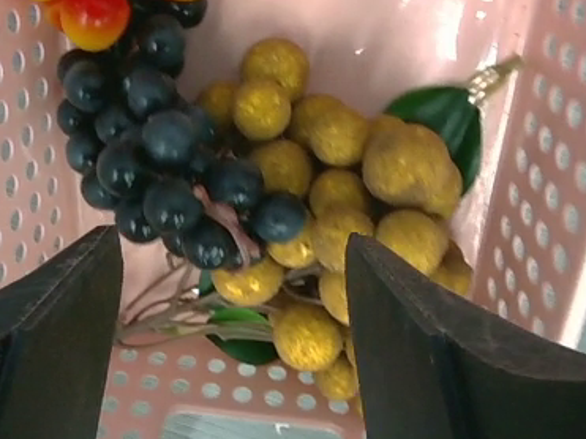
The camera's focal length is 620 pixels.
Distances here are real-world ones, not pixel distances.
Operator: How far is the spot at [111, 35] to the spot at [582, 204]?
Robot: 6.5 in
Operator: depth from camera for the spot at [427, 332]
Robot: 3.5 in
Operator: At what distance from the camera does the spot at [101, 202] appear?
Robot: 8.7 in
Operator: What depth would a depth sensor at the camera report for the spot at [248, 264]?
Robot: 8.2 in
Operator: How far is the spot at [547, 103] from where the picture was taken?
Robot: 8.8 in
Operator: How far does the spot at [575, 24] lie from the point of view of this shot?
Robot: 8.0 in
Operator: Would the spot at [111, 35] be more than 20 in from the camera in this shot? Yes or no?
Robot: No
